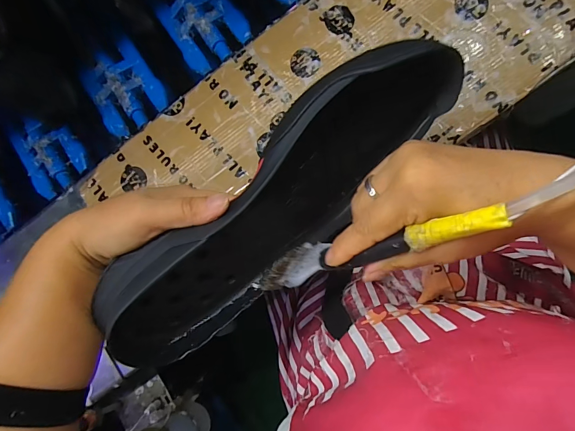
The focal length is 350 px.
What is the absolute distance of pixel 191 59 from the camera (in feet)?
1.524

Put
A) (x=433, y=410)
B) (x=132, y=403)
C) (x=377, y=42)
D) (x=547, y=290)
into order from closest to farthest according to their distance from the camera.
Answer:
(x=433, y=410), (x=547, y=290), (x=377, y=42), (x=132, y=403)

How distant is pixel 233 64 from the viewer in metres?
0.409

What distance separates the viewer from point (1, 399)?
7.78 inches

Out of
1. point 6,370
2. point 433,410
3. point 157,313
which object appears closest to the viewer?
point 433,410

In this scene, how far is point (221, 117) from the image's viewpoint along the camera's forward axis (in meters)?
0.410

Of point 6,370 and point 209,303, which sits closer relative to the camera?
point 6,370

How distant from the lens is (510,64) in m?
0.354

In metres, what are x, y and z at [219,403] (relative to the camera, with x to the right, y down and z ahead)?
(-0.216, 0.596, 1.100)

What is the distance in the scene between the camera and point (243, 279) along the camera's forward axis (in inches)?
10.91

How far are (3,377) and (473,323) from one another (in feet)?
0.868

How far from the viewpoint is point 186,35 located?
1.541ft

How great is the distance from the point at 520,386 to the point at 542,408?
0.011 metres

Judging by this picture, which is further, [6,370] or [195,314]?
[195,314]

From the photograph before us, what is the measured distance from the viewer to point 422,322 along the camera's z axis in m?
0.211

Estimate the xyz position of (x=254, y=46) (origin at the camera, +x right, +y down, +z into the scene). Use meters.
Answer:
(-0.038, -0.197, 0.404)

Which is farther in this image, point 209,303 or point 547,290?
point 547,290

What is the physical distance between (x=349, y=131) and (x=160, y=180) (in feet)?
0.842

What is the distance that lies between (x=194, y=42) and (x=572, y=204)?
0.461m

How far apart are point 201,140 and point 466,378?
1.164ft

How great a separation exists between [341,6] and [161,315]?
1.207 feet

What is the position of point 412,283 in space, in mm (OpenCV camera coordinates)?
(125, 68, 342)

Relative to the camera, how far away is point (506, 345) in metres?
0.162
